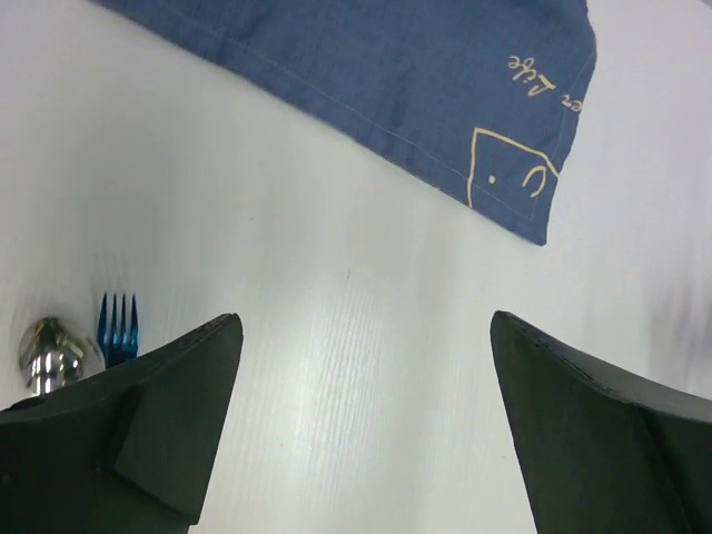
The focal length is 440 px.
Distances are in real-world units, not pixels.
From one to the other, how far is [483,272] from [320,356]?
6.61 inches

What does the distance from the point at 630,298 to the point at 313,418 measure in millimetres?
382

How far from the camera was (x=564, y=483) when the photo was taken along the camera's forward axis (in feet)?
0.31

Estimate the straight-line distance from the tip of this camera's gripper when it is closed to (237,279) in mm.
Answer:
177

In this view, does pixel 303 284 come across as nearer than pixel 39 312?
No

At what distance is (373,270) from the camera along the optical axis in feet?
1.14

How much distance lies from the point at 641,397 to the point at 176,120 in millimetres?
298

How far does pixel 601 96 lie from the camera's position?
0.47 metres

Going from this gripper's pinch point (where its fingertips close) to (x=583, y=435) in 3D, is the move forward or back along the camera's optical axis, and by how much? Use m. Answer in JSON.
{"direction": "back", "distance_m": 0.064}

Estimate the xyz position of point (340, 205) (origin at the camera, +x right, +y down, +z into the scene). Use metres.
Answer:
(-0.016, -0.048, 0.337)

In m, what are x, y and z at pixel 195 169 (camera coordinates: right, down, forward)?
(-0.112, -0.066, 0.292)

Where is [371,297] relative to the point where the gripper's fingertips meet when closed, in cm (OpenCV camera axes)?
(0.6, 0.5, 19.8)

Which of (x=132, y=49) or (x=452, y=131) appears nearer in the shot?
(x=132, y=49)

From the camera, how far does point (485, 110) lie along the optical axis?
397mm

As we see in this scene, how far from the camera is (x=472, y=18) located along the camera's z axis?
0.39m

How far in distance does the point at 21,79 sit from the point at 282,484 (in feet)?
1.02

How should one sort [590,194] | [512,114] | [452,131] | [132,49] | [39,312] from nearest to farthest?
1. [39,312]
2. [132,49]
3. [452,131]
4. [512,114]
5. [590,194]

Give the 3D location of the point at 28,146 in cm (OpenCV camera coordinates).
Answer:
(-19.6, -7.2, 25.3)

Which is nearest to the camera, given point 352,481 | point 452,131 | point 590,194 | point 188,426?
point 188,426

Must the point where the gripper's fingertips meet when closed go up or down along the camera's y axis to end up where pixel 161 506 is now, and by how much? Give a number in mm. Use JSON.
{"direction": "down", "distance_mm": 33}

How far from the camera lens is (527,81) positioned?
41.9cm

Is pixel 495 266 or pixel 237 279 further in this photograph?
pixel 495 266

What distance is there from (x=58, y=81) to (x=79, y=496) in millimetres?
279

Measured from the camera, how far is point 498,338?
0.14 meters

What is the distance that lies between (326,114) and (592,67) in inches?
12.09

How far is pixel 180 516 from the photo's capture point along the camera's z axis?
102 mm

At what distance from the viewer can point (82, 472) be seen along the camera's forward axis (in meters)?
0.07
